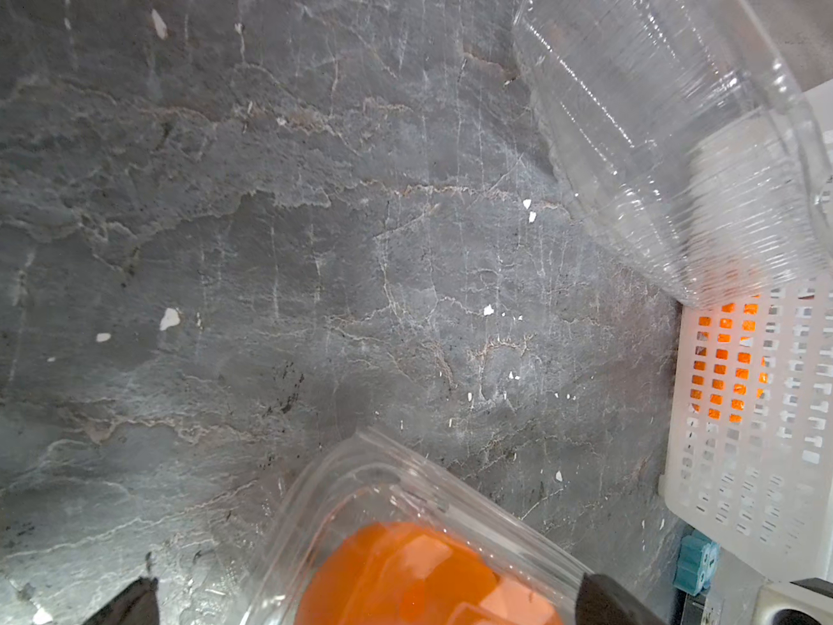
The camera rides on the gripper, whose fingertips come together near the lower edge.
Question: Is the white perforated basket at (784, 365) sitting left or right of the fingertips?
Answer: right

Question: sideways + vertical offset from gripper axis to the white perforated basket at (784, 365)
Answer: 26.2 centimetres to the right / 3.4 centimetres down

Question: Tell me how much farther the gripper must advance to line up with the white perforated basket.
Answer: 18.1 centimetres

